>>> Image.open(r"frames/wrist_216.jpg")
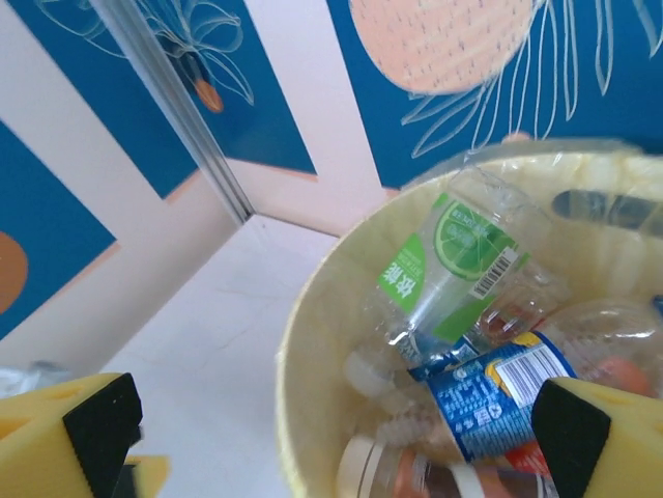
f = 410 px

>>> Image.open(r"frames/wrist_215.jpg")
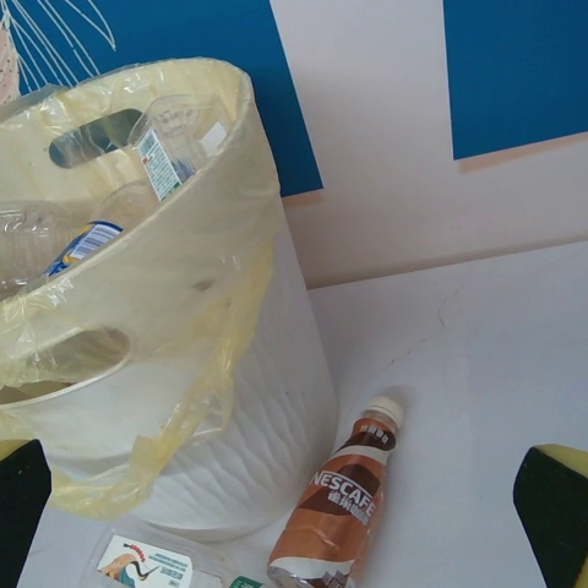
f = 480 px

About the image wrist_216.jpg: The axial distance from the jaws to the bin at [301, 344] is 5 inches.
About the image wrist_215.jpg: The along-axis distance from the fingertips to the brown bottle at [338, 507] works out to 6 inches.
